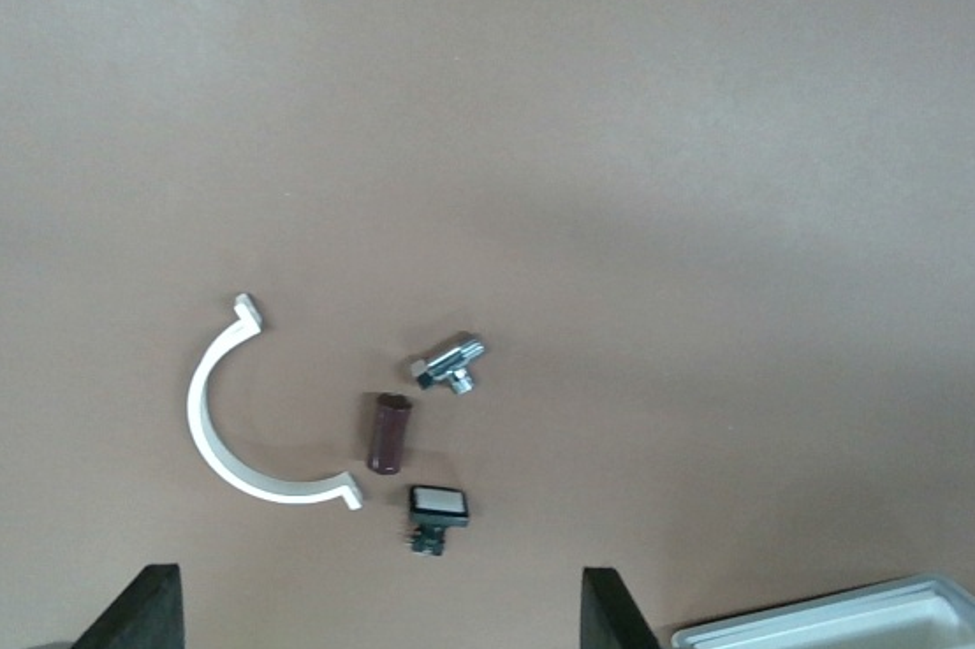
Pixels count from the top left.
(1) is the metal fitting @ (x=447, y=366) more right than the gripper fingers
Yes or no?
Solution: yes
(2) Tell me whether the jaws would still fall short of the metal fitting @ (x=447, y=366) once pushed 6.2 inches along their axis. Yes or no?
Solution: yes
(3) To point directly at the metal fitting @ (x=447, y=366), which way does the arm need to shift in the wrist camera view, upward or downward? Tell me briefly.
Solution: Looks like up.
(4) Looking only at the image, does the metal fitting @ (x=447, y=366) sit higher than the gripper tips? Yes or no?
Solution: Yes.
